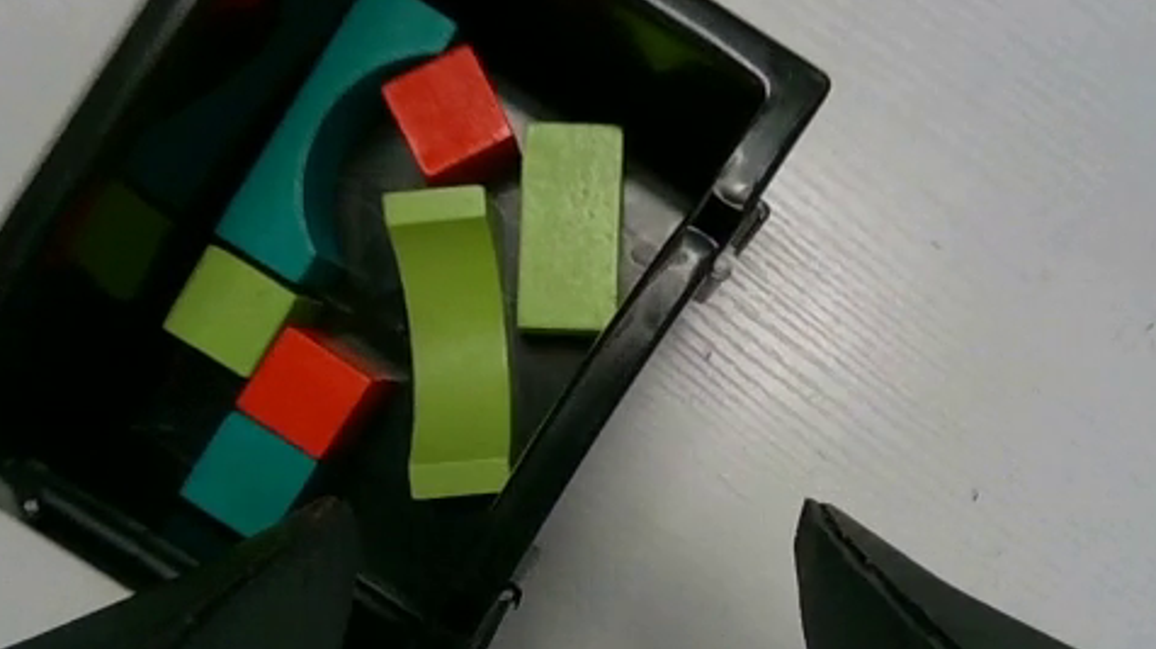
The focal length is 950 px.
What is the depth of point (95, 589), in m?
0.259
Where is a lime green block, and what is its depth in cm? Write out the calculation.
Location: (445, 241)
Edge pixels: (437, 191), (467, 493)
Span in pixels = sqrt((467 - 437)^2 + (493 - 191)^2) = 303 px
True span ≈ 7.3 cm
Depth = focal length * true span / span in pixels = 950 * 7.3 / 303 = 22.9 cm
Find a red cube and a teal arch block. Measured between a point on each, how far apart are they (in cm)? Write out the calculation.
Red cube: at (445, 103), depth ≈ 22.7 cm
Teal arch block: at (278, 222), depth ≈ 22.8 cm
Gap in the image plane ≈ 4.9 cm
Depth gap = 22.8 - 22.7 = 0.1 cm
Total distance = sqrt(gap in the image plane^2 + depth gap^2) = sqrt(4.9^2 + 0.1^2) = 4.9 cm
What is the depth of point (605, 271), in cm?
22.9
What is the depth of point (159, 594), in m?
0.103
